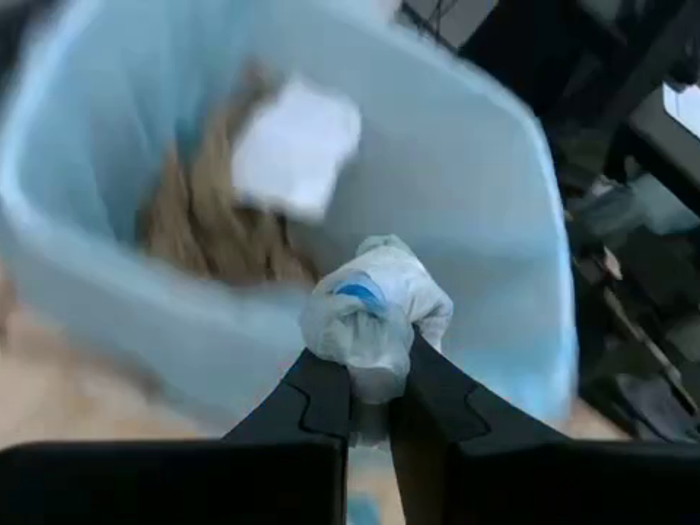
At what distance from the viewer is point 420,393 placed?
0.241 feet

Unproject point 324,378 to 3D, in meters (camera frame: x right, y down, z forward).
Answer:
(-0.004, 0.019, 0.077)

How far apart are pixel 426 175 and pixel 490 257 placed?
2.42 inches

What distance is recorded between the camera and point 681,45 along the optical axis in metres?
0.495

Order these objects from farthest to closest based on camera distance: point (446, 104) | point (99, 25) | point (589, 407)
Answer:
point (589, 407), point (446, 104), point (99, 25)

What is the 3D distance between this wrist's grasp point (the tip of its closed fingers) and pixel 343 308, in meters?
0.028

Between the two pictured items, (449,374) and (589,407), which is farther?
(589,407)

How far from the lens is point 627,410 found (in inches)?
23.72

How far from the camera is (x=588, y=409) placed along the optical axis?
1.952 feet

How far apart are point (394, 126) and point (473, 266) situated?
9.3 centimetres

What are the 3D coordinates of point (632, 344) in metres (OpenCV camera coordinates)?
(0.227, 0.067, 0.389)

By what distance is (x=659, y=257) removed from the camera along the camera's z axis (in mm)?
370

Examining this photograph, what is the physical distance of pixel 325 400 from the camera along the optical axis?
0.069 meters

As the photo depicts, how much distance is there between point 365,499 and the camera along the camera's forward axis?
41.2 cm

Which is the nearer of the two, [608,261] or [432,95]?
[432,95]

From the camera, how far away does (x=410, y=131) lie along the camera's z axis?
0.912ft

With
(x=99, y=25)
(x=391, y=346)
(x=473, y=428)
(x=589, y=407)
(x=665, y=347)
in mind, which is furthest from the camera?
(x=589, y=407)

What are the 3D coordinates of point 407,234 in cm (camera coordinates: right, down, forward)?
(3.6, -1.8, 30.0)

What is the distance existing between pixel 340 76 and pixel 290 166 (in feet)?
0.192

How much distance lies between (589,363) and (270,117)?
0.336 metres

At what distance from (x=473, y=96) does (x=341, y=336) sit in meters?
0.212

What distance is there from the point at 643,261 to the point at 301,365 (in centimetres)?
38.2

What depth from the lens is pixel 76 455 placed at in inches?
1.31

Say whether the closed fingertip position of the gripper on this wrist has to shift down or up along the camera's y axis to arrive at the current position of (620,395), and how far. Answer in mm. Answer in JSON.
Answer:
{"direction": "down", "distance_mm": 147}

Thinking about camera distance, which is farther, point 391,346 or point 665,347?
point 665,347

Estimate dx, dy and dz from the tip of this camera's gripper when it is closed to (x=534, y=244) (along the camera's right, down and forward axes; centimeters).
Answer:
(9.1, -3.0, 14.0)

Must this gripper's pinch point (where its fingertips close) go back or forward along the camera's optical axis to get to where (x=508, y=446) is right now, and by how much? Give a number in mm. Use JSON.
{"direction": "back", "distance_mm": 52}
